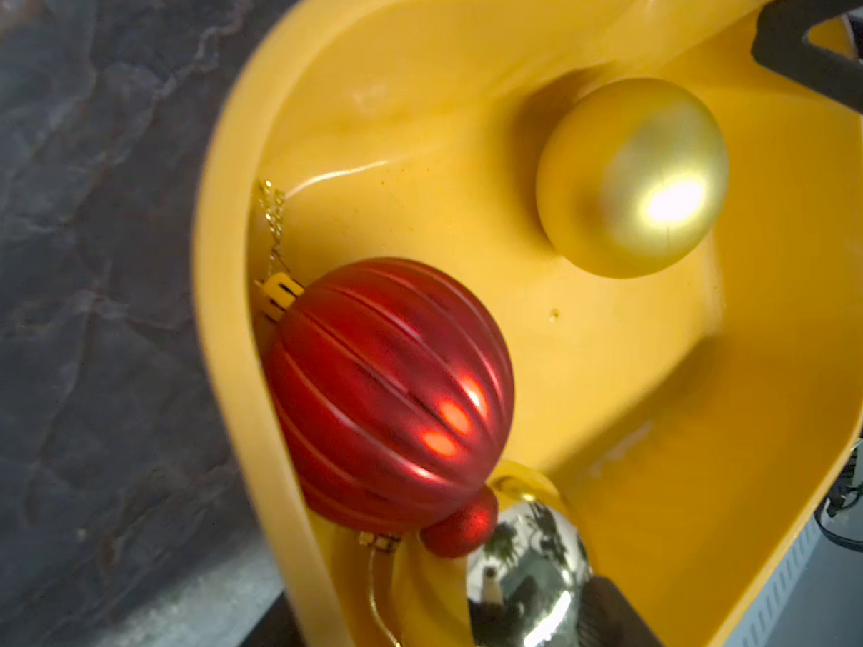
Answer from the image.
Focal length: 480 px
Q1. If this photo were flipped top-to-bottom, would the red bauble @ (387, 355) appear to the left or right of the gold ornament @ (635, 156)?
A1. Left.

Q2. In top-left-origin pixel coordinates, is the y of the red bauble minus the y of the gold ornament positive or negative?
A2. Positive.

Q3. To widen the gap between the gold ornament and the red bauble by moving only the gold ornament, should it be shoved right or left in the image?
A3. Right.

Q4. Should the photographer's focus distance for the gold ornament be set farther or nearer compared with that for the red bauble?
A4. Farther.

